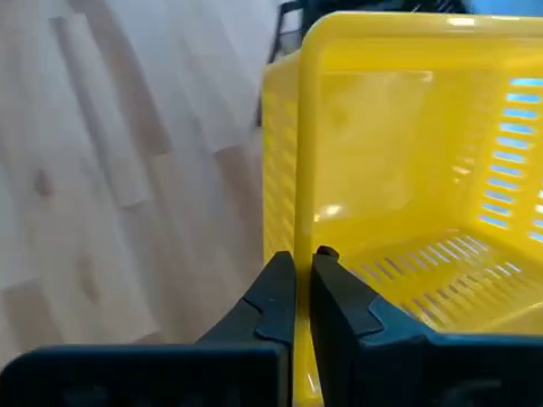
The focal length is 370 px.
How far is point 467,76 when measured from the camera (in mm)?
214

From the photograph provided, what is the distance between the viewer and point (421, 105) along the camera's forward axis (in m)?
0.211

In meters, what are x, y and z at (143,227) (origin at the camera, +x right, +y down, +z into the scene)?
(-0.149, 0.028, 0.422)

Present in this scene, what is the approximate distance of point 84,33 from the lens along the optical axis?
0.481 meters

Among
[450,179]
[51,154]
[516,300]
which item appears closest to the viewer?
[516,300]

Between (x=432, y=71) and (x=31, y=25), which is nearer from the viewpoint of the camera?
(x=432, y=71)

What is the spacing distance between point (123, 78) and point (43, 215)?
201mm

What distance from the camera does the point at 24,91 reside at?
0.438 metres

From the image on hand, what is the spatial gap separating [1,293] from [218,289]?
224 millimetres

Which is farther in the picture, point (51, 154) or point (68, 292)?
point (51, 154)

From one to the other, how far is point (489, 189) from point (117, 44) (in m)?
0.474

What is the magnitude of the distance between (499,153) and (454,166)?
0.090 ft

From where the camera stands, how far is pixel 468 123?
0.228m

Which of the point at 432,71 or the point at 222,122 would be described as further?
the point at 222,122

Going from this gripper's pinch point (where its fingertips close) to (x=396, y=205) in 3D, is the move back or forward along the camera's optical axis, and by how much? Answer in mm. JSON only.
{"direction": "forward", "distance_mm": 120}

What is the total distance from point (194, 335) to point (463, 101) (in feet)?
1.110

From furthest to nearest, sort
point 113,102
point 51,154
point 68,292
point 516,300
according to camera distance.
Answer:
point 113,102, point 51,154, point 68,292, point 516,300

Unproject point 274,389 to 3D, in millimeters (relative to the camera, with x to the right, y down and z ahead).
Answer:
(0, 18, 36)

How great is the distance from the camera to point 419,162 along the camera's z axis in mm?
225

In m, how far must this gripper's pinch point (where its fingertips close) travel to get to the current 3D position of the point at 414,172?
0.146

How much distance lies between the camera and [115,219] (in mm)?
417

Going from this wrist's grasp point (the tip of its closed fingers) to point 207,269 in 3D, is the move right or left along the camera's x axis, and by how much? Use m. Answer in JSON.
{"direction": "left", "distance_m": 0.082}

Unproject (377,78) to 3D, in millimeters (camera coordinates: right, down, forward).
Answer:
(56, -66, 195)

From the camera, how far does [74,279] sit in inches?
15.28

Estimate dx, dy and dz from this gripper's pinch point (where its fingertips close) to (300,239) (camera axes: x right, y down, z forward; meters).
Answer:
(0.000, -0.009, -0.010)

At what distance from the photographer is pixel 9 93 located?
1.419 feet

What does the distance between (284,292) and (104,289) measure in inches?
14.66
